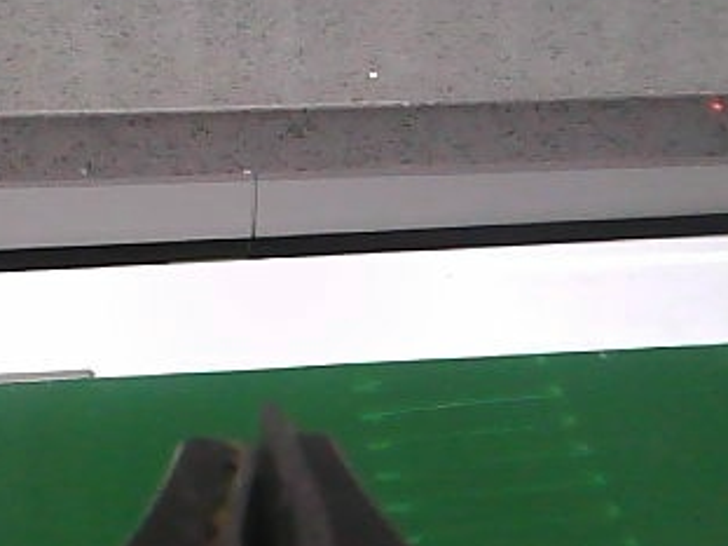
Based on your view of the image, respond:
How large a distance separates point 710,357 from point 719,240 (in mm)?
213

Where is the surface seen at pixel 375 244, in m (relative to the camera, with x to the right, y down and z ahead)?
(0.006, -0.016, 0.647)

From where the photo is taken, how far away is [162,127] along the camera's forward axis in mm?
566

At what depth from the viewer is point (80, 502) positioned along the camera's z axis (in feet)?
1.276

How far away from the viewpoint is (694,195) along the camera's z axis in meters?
0.669

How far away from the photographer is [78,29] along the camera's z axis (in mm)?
628

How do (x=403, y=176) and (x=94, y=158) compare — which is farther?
(x=403, y=176)

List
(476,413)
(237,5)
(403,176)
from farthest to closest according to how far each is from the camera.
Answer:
1. (237,5)
2. (403,176)
3. (476,413)

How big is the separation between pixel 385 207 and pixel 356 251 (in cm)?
3.1

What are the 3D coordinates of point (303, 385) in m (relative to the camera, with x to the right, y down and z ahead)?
(-0.024, 0.044, 0.445)

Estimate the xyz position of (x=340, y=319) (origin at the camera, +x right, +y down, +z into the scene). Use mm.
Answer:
(-12, 24, 590)

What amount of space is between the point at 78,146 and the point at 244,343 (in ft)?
0.424

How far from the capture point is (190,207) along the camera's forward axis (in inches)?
23.93

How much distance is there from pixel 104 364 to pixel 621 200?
11.96 inches

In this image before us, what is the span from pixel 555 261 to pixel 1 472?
0.350 meters

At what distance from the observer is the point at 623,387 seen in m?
0.458

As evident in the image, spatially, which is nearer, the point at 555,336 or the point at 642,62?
the point at 555,336

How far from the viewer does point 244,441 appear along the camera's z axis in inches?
16.51

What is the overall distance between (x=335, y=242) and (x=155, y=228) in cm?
10.1

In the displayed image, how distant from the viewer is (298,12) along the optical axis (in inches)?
26.09

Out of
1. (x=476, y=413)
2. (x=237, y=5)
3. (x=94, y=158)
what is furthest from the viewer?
(x=237, y=5)

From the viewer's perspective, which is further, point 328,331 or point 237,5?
point 237,5

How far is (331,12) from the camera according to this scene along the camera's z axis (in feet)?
2.183
